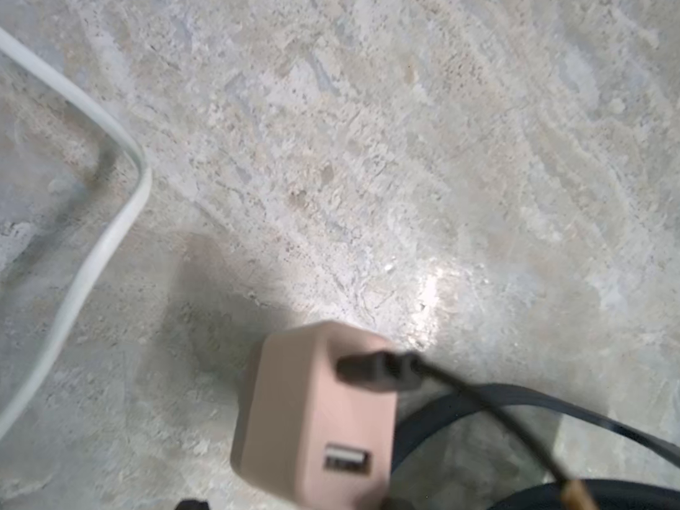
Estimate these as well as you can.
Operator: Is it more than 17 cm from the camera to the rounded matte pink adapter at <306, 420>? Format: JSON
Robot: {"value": false}
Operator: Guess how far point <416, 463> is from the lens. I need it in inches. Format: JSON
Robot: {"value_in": 6.6}
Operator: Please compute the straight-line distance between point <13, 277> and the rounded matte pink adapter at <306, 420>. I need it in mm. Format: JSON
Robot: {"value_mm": 109}
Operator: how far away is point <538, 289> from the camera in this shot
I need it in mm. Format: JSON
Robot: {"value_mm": 184}
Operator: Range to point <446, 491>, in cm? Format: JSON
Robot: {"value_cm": 17.2}
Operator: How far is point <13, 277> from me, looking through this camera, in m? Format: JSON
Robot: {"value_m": 0.126}
